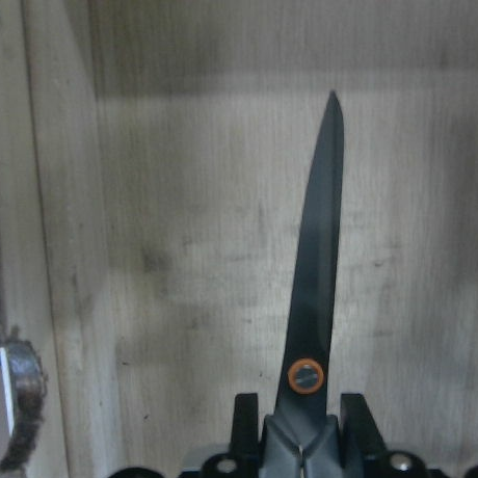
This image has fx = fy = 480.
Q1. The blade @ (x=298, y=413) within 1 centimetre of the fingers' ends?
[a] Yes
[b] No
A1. [b]

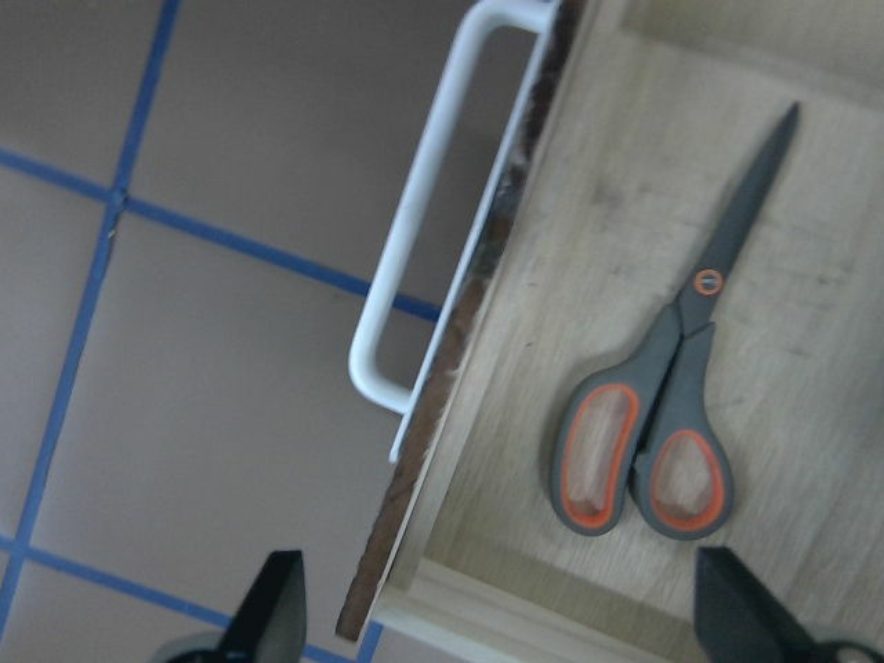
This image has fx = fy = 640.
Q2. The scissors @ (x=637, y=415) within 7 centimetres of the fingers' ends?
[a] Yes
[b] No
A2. [b]

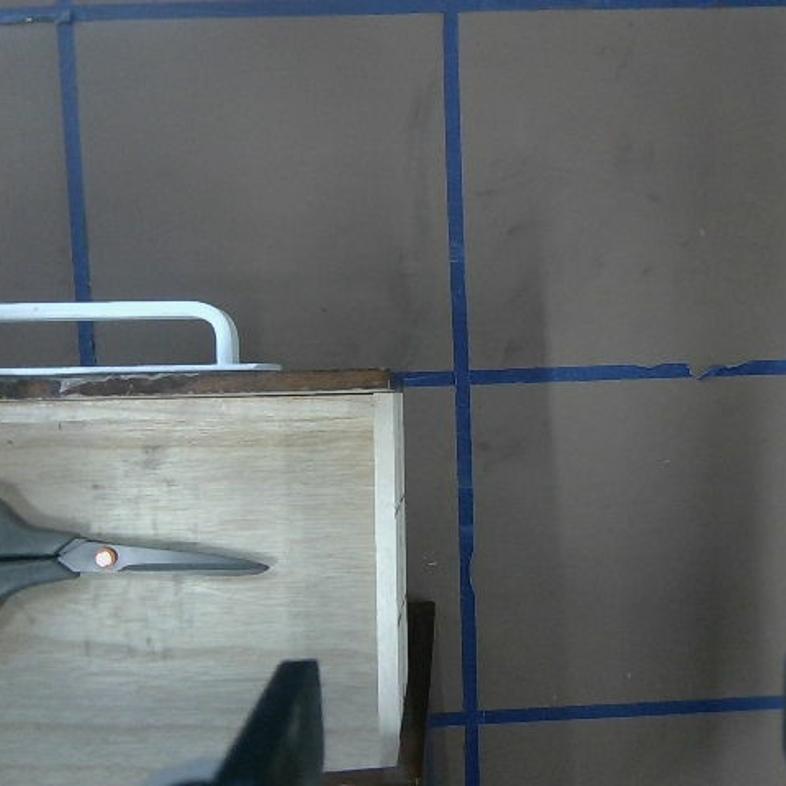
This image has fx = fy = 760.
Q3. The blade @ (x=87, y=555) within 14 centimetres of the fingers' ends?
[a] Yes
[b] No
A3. [b]

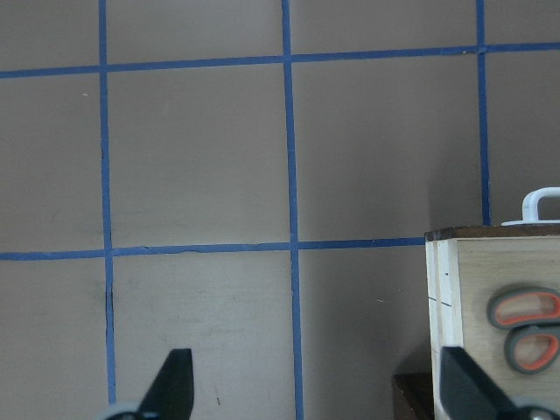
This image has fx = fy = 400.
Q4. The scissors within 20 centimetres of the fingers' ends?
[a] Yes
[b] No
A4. [b]

